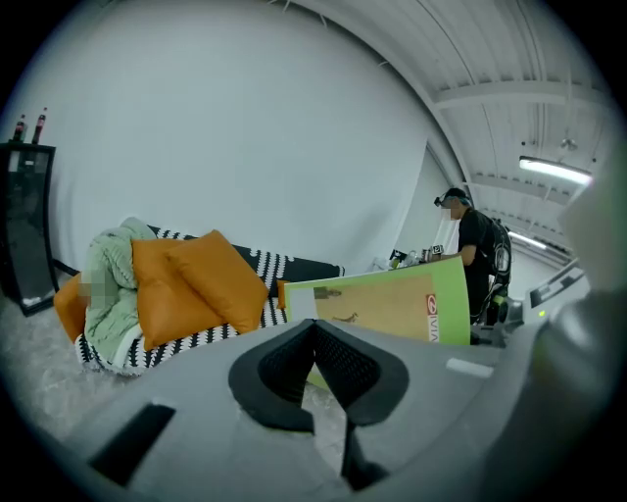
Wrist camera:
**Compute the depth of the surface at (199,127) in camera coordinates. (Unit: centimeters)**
58.9 cm

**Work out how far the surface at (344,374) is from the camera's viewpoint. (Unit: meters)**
0.070 m

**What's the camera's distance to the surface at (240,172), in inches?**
30.7 in

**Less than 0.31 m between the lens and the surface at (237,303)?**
No

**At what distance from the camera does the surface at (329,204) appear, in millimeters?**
1086 mm

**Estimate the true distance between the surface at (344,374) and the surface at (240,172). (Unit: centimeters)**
99.7 cm

